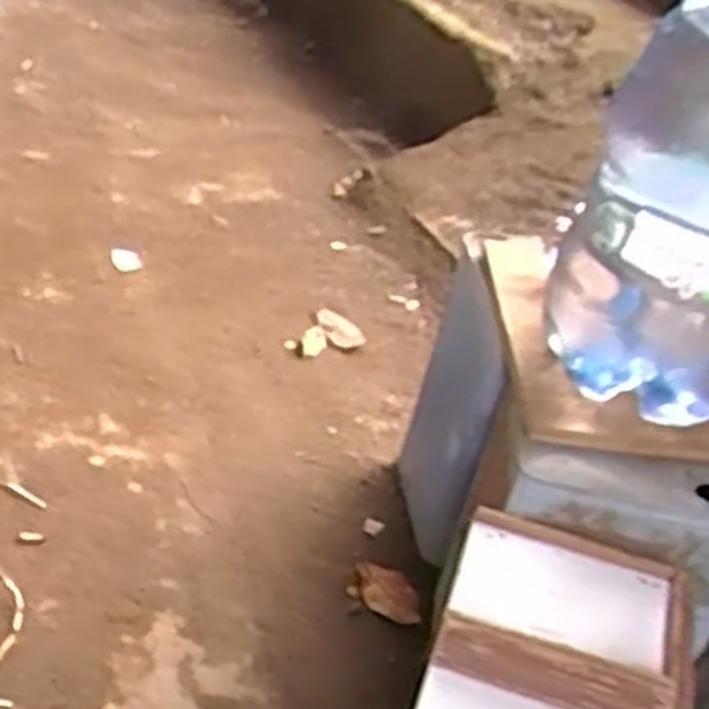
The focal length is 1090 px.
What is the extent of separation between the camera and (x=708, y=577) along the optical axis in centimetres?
103.8

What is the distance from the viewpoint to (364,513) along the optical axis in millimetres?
1456

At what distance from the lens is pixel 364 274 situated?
1955mm

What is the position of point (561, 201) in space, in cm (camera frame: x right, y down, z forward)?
(33.5, -24.2, 196.6)

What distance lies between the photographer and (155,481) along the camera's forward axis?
4.654ft

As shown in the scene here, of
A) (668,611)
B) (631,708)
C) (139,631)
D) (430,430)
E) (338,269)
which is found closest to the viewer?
(631,708)

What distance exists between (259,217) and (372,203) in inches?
8.50

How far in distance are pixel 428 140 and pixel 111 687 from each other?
1.392 m

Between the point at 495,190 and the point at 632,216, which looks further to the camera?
the point at 495,190

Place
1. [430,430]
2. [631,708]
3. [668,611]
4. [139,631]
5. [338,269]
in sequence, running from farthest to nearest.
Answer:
[338,269], [430,430], [139,631], [668,611], [631,708]

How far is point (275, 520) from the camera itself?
140.9 centimetres

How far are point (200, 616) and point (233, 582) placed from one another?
7.0 cm

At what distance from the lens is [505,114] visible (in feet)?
7.347

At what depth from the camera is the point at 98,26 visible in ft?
9.113

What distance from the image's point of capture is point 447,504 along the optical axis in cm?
134.2

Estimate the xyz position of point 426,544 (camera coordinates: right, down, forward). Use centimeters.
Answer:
(9.2, 24.3, 140.7)

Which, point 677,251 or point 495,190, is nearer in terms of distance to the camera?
point 677,251

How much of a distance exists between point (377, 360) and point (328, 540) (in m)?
0.423

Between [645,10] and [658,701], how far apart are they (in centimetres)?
177.4

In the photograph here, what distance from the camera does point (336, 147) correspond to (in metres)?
2.342

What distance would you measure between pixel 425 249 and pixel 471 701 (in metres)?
1.228

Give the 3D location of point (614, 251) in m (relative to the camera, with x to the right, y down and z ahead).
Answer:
(0.222, -0.083, 1.030)
